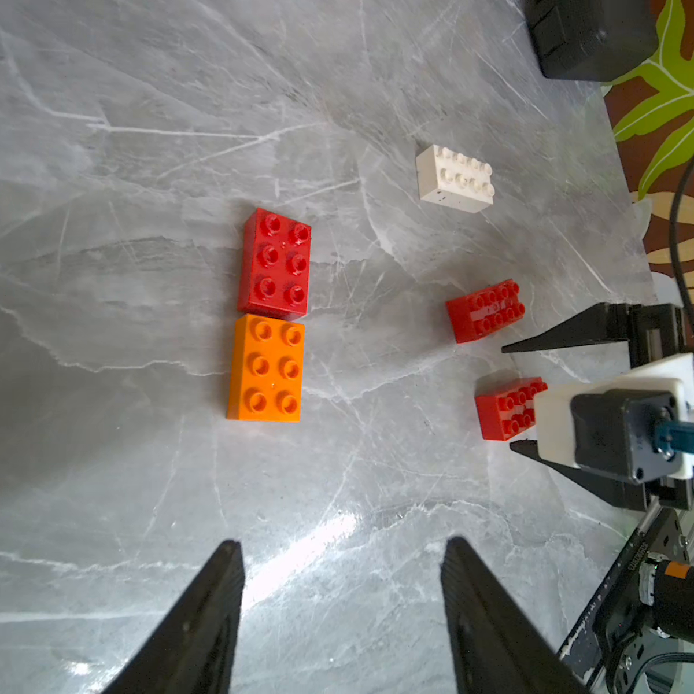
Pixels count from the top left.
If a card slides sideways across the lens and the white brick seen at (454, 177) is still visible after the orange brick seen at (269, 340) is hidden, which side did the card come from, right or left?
left
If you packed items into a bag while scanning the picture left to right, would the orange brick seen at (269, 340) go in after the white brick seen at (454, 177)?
no
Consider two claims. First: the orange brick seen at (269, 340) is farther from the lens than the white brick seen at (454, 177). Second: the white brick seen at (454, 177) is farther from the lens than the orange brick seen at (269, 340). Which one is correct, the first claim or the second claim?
the second claim
